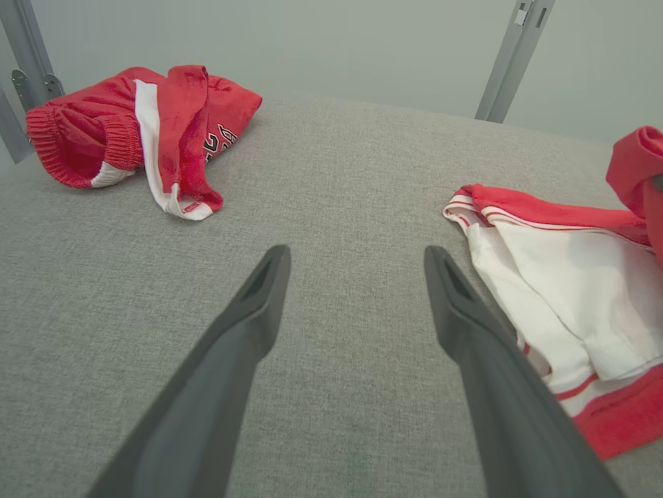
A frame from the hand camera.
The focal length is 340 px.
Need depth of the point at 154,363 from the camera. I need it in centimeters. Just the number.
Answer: 17.1
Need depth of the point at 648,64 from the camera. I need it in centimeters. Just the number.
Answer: 64.5
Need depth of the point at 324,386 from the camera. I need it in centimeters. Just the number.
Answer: 17.1
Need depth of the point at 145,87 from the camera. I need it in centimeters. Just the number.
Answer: 29.9
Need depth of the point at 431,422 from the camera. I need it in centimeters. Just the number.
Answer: 16.5
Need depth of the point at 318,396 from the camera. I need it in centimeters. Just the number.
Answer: 16.8
